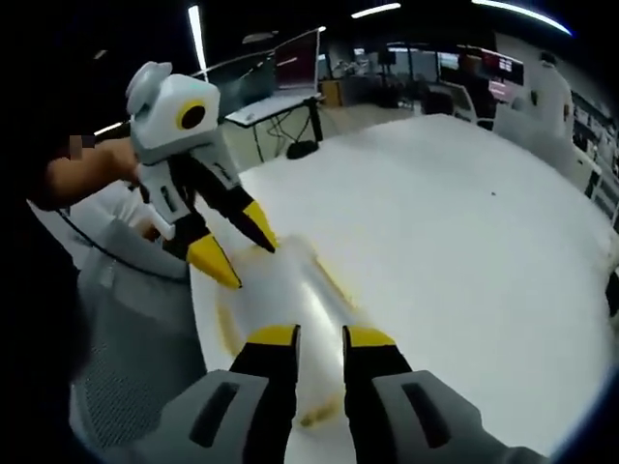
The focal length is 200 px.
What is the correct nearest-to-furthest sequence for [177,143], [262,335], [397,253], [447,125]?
1. [262,335]
2. [177,143]
3. [397,253]
4. [447,125]

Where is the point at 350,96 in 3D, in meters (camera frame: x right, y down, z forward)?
(0.783, -3.283, 3.989)

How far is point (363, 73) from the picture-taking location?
3604 mm

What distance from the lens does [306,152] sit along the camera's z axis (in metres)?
0.538

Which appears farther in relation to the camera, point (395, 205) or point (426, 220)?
point (395, 205)

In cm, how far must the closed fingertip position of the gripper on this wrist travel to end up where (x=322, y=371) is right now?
9.8

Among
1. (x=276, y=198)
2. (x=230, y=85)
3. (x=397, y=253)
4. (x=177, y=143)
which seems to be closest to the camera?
(x=177, y=143)

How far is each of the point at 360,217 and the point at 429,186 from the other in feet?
0.570

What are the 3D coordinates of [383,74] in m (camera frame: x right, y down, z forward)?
(1.469, -3.568, 3.347)

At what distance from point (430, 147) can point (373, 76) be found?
4616 mm

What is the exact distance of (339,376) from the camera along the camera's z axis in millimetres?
170

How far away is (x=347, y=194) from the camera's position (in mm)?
376

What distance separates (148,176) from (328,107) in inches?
197.21

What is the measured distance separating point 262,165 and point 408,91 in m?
4.505

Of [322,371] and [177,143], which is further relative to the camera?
[322,371]

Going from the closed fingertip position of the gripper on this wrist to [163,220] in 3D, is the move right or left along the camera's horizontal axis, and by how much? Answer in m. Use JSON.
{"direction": "left", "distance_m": 0.123}

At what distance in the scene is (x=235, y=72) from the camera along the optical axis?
345.1 centimetres

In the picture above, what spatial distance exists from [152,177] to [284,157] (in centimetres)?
48.3

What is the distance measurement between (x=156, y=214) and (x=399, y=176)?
418 millimetres

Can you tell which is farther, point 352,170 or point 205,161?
point 352,170

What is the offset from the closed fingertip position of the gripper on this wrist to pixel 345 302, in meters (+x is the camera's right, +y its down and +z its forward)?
(0.022, 0.023, 0.101)

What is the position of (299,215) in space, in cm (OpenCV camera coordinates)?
(-3.2, -3.5, 35.6)

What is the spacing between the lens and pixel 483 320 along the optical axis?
168mm

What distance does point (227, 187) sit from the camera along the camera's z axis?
0.169 m

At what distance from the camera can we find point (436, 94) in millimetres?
2743

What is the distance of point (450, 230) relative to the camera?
273 mm

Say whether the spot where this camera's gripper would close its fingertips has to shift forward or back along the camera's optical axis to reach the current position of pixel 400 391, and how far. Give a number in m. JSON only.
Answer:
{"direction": "back", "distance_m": 0.080}
